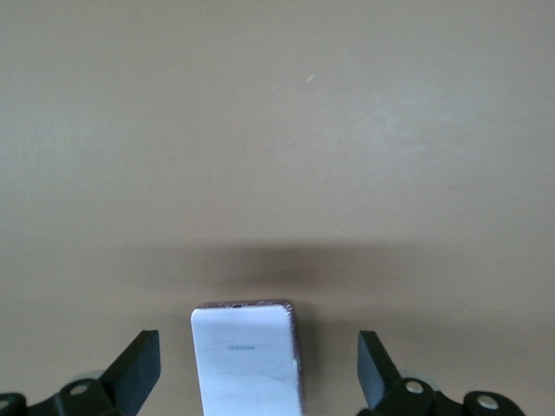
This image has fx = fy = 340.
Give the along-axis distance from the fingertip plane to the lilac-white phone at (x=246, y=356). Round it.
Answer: 0.07m
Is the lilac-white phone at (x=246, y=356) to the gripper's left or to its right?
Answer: left
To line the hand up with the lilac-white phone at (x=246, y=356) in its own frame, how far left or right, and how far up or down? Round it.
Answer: 0.01m left; 0.05m down
